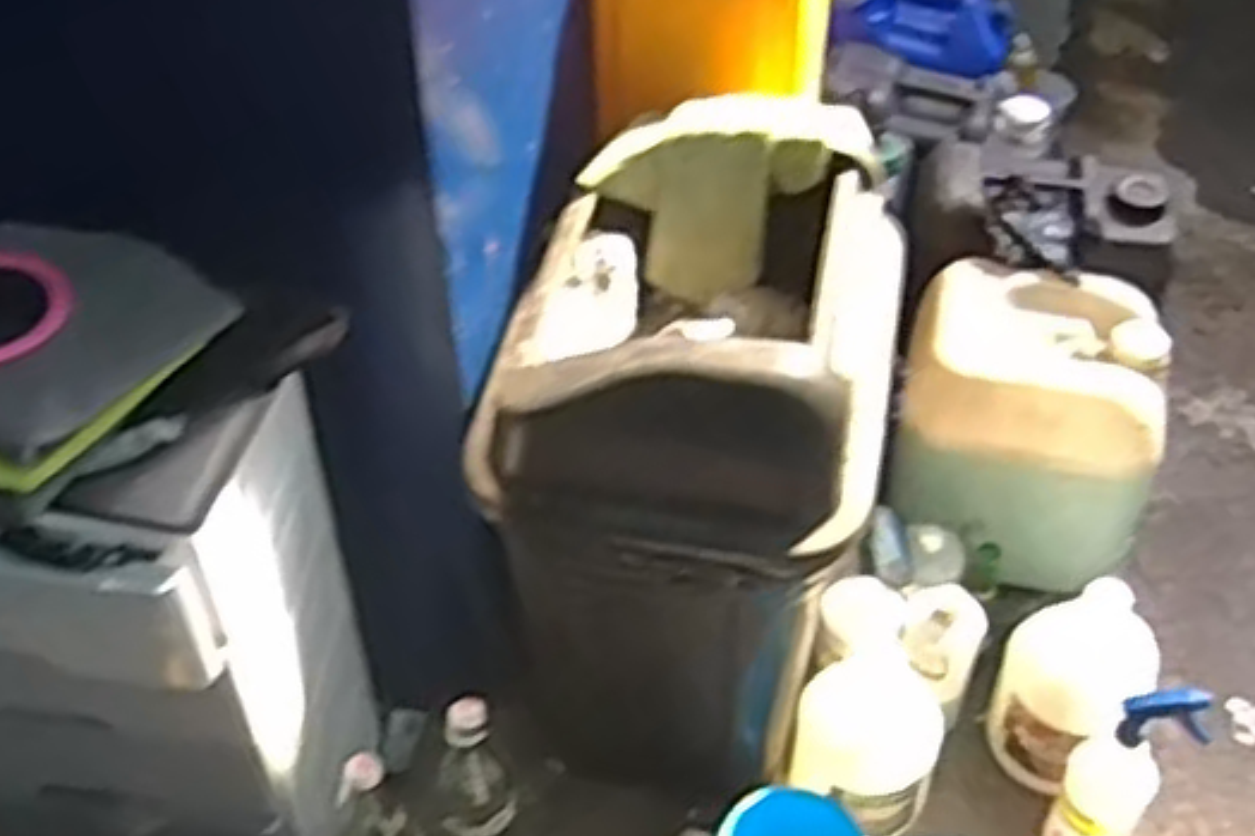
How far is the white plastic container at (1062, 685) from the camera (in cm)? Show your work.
Edge pixels: (1135, 596), (989, 750)
Physical size ~ 23.3 cm
Size in the image = sqrt((1135 - 989)**2 + (750 - 596)**2) = 212 px
Focal length ~ 1410 px
Distance = focal length * physical size / size in the image = 1410 * 23.3 / 212 = 155.0 cm
